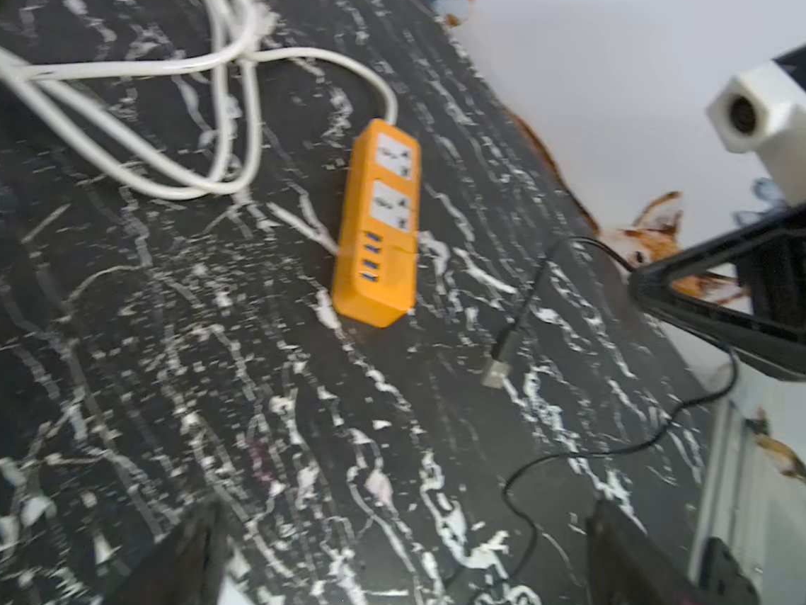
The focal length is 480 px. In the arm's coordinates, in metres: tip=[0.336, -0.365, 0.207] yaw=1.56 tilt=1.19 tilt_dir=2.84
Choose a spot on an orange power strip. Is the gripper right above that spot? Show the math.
Orange power strip: pixel (378, 236)
Where the gripper would land: (169, 585)
Offset right in the image ≈ 0.077 m
Offset up in the image ≈ 0.197 m
Image right, in the arm's axes = (cos(yaw), sin(yaw)) = (cos(1.56), sin(1.56)) = (0.011, 1.000)
Image up, in the arm's axes = (-sin(yaw), cos(yaw)) = (-1.000, 0.011)
Move = offset right × image right + offset up × image up = 0.077 × (0.011, 1.000) + 0.197 × (-1.000, 0.011) = (-0.196, 0.079) m
Goal = tip + move = (0.336, -0.365) + (-0.196, 0.079) = (0.140, -0.286) m
Distance to move = √((-0.196)² + 0.079²) = 0.211 m
Lined up (within 0.02 m)? 0.211 ≥ 0.02, so no
